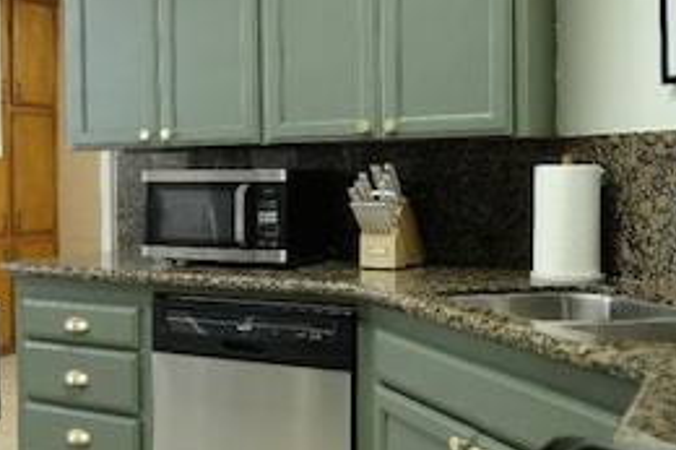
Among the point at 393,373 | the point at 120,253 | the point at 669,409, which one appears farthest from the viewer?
the point at 120,253

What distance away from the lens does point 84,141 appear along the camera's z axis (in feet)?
10.3

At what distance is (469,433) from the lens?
2135mm

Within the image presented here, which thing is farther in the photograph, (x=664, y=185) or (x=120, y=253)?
(x=120, y=253)

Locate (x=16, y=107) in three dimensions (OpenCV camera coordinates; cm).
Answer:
(-205, -75, 558)

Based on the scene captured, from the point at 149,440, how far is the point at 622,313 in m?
1.38

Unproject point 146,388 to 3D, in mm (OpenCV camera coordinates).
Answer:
(-586, 503, 2759)

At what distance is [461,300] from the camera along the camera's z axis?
7.55 ft

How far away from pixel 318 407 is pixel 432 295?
462mm

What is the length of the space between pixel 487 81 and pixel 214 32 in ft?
2.87

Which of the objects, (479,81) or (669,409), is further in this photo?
(479,81)

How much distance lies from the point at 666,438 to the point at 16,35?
5235 millimetres

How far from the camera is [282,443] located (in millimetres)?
2572

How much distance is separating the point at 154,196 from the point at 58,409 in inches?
30.2

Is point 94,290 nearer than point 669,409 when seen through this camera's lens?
No

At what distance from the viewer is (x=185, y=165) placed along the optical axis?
336cm

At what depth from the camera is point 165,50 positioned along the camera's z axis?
2986 mm

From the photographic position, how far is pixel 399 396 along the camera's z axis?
238cm

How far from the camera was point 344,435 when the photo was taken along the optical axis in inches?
98.8

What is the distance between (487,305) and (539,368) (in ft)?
1.28

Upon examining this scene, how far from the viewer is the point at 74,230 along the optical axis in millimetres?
6029

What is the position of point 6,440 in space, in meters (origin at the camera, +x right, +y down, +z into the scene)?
(-1.57, 1.03, 4.16)

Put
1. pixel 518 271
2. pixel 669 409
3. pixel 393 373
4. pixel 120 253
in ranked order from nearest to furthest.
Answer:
1. pixel 669 409
2. pixel 393 373
3. pixel 518 271
4. pixel 120 253
